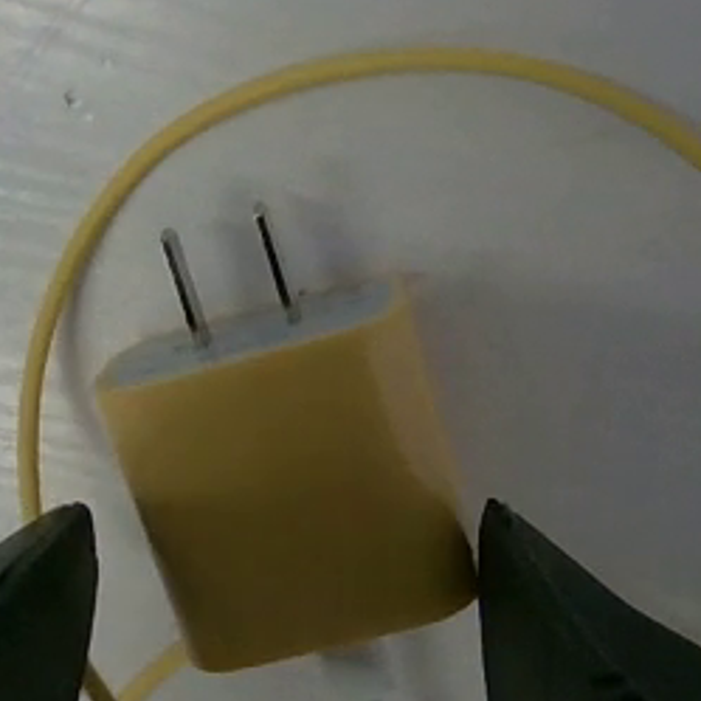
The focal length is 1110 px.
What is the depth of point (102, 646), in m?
0.178
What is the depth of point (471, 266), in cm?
15.5
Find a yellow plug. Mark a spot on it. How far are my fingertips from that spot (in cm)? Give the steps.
Where the fingertips would meet: pixel (281, 529), depth ≈ 14.9 cm
Yellow plug: pixel (277, 437), depth ≈ 13.8 cm
Ahead = object depth - fingertip depth = 13.8 - 14.9 = -1.1 cm
Right of the fingertips ≈ 0.0 cm
Down from the fingertips ≈ -1.3 cm
Distance = sqrt(ahead^2 + right^2 + down^2) = sqrt((-1.1)^2 + 0.0^2 + (-1.3)^2) = 1.7 cm
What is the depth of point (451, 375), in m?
0.160
